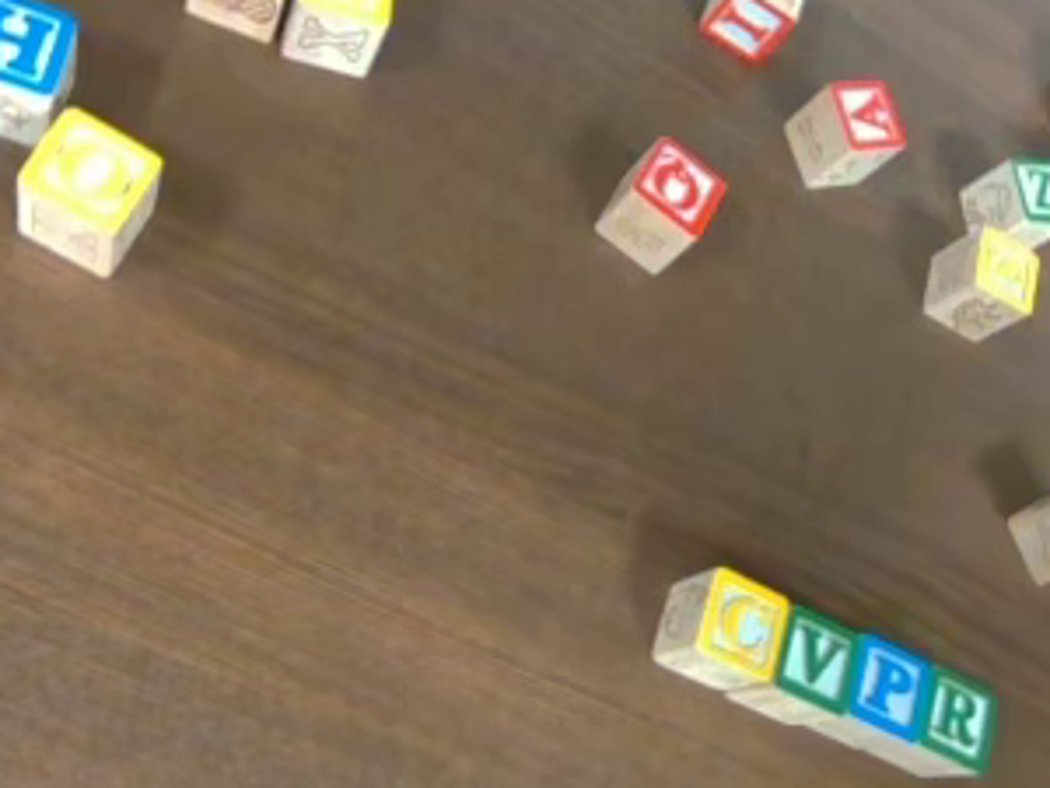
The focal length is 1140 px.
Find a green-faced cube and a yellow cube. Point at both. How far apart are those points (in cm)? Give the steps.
Green-faced cube: at (1016, 201), depth ≈ 48.5 cm
Yellow cube: at (89, 176), depth ≈ 32.2 cm
Difference in the image plane ≈ 33.8 cm
Depth difference = 48.5 - 32.2 = 16.3 cm
Distance = √(difference in the image plane² + depth difference²) = √(33.8² + 16.3²) = 37.5 cm
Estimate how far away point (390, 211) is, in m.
0.39
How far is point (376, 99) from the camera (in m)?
0.40
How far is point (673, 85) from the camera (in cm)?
46.3
